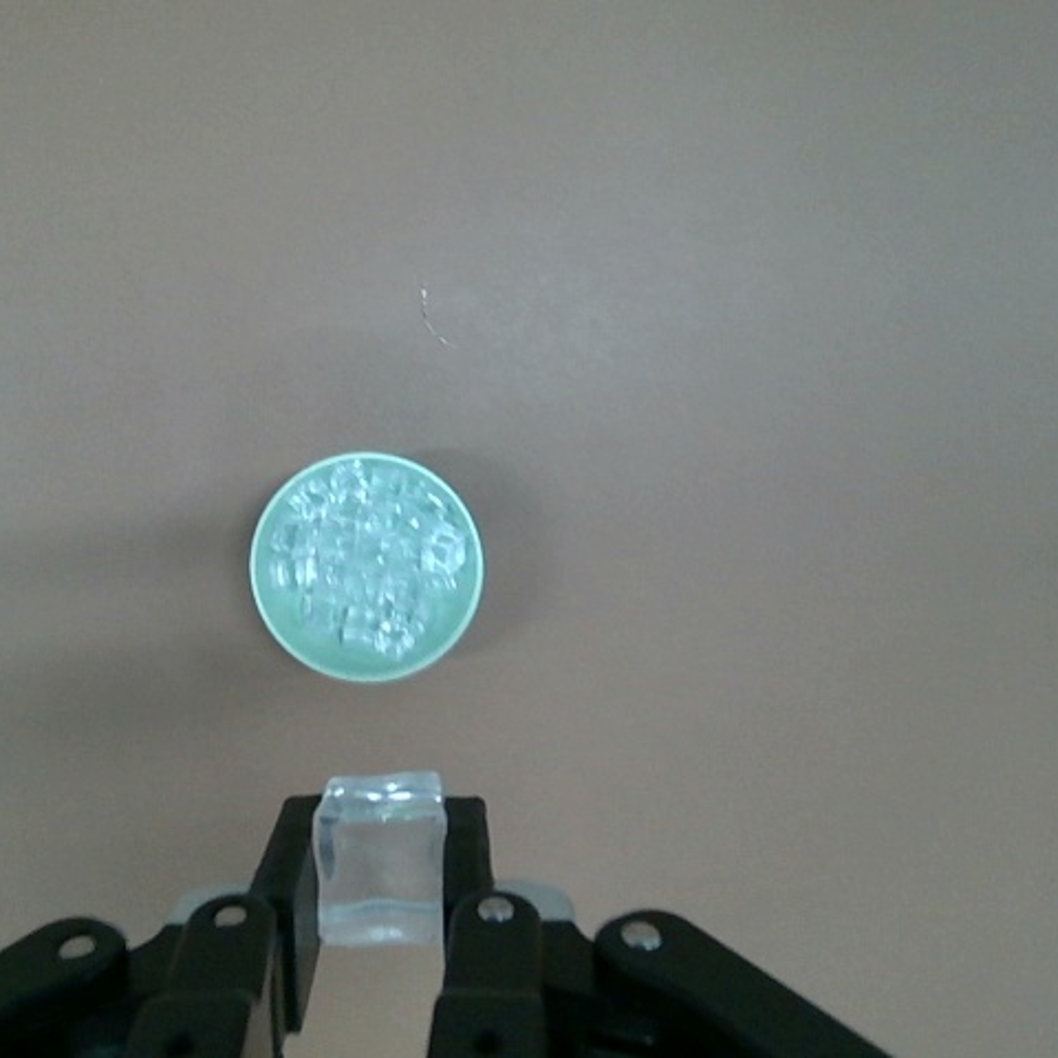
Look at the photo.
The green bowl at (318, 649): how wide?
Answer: ~13.5 cm.
